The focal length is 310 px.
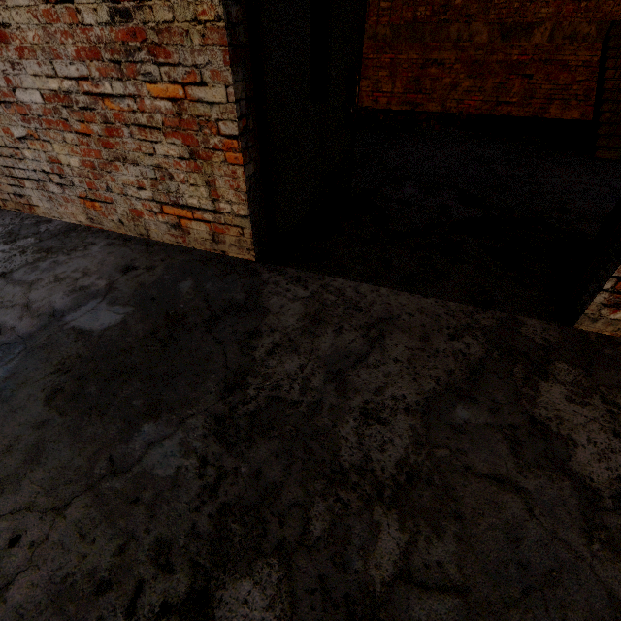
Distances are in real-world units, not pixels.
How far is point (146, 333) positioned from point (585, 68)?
11.0 metres

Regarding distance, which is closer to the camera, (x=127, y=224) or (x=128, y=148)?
(x=128, y=148)

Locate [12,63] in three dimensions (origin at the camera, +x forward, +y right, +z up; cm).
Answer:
(237, -227, 188)

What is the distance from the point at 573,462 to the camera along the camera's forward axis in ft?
4.65

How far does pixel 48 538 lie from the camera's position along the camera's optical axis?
47.1 inches

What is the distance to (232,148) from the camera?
7.11ft

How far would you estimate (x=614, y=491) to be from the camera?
1324 millimetres

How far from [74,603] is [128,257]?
7.87ft

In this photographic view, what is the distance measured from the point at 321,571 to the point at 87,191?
11.4 ft

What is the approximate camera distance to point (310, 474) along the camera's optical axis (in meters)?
1.37

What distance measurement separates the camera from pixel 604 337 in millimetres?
2023

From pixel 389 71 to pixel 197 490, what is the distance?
10833 millimetres

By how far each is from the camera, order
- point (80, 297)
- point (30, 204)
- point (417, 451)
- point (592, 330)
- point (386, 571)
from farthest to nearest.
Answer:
point (30, 204) → point (80, 297) → point (592, 330) → point (417, 451) → point (386, 571)

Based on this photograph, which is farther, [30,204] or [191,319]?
[30,204]

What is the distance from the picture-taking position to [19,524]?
123cm

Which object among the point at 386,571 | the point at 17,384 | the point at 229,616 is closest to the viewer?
the point at 229,616

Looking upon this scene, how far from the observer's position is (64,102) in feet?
7.93

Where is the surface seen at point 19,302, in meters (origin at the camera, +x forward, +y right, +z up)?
(2.29, -2.14, 0.06)

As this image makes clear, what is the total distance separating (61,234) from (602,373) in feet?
14.8

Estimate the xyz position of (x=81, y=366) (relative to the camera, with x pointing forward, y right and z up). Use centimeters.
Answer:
(183, -135, -33)

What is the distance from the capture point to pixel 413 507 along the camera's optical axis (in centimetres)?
128

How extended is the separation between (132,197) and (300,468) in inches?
106

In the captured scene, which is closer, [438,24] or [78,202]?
[78,202]
